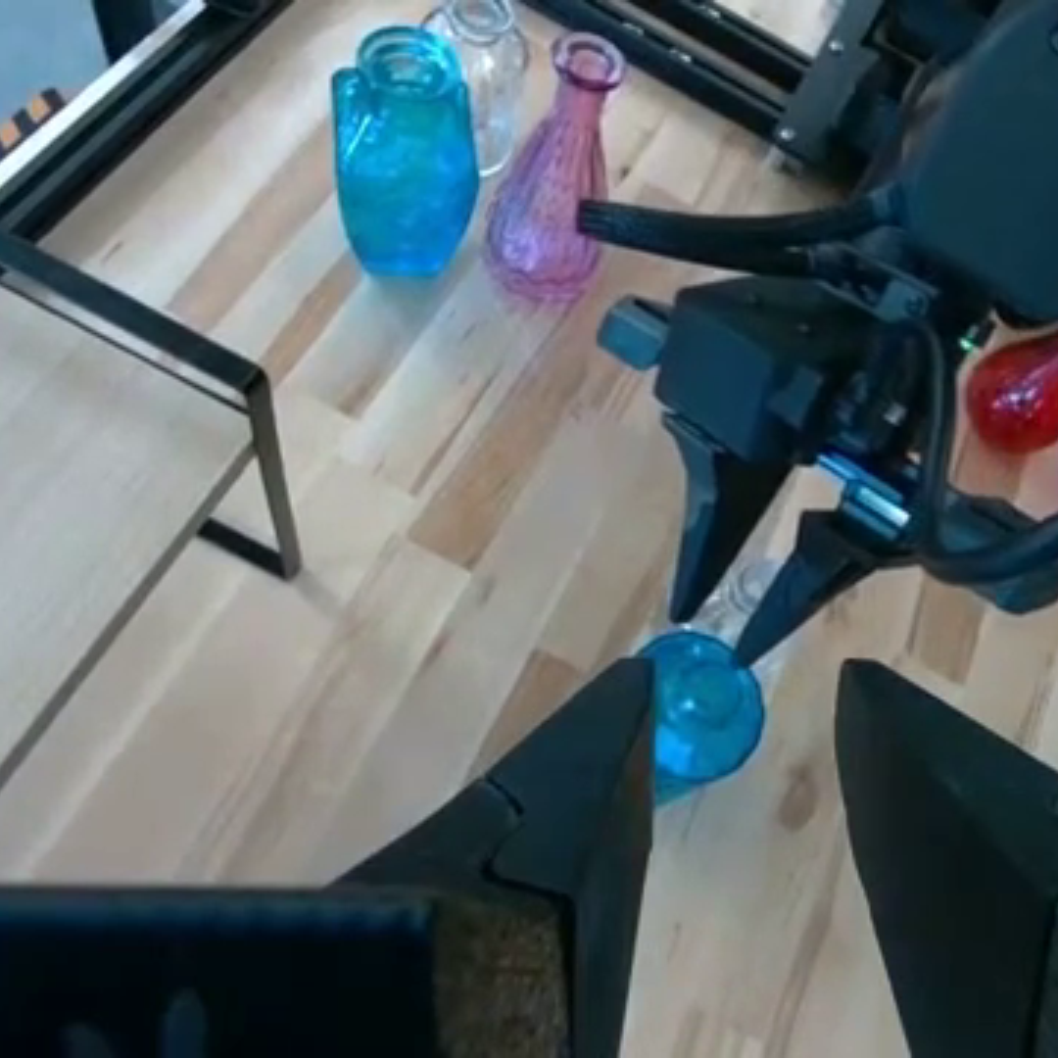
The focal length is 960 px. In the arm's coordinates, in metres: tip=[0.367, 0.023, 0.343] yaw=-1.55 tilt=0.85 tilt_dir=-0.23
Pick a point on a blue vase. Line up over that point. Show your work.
Blue vase: at (404, 107)
Spot straight below the gripper: (485, 932)
Gap right in the image: about -0.078 m
Gap up in the image: about 0.346 m
Image right, in the arm's axes = (cos(yaw), sin(yaw)) = (cos(-1.55), sin(-1.55)) = (0.021, -1.000)
Image up, in the arm's axes = (-sin(yaw), cos(yaw)) = (1.000, 0.021)
Move = gap right * image right + gap up * image up = -0.078 * (0.021, -1.000) + 0.346 * (1.000, 0.021) = (0.344, 0.085) m
New position = tip + move = (0.367, 0.023) + (0.344, 0.085) = (0.711, 0.108) m
Length of the move = sqrt(0.344^2 + 0.085^2) = 0.354 m
Lined up to begin with (within 0.02 m)? 0.354 >= 0.02, so no
